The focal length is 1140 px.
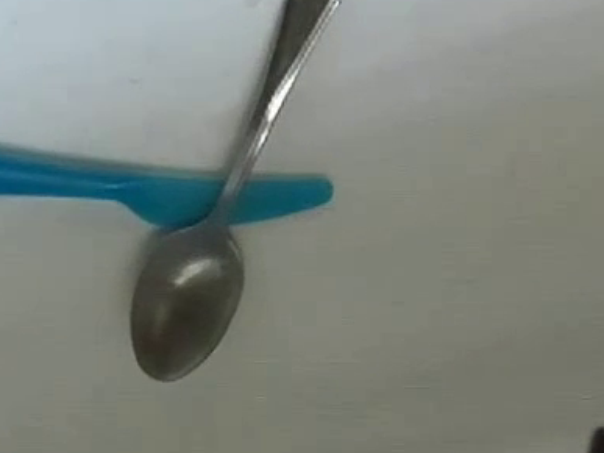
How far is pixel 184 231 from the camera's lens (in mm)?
456

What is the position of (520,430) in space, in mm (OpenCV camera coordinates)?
(92, 89, 520)

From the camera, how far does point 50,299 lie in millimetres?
463

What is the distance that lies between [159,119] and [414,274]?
0.401 ft

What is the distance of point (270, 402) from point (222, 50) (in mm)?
157

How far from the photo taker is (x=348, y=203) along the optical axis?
0.465m

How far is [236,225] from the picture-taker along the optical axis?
463 mm

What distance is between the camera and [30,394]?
481 mm

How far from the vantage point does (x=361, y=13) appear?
17.09 inches

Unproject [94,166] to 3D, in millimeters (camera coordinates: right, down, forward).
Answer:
(-80, -24, 442)

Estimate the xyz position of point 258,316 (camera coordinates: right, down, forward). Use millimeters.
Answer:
(-18, 37, 481)

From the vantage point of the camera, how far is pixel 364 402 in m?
0.505

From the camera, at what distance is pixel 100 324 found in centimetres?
47.2

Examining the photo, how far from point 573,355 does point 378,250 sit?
97 mm

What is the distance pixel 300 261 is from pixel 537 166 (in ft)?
0.311

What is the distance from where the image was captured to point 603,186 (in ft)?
1.561
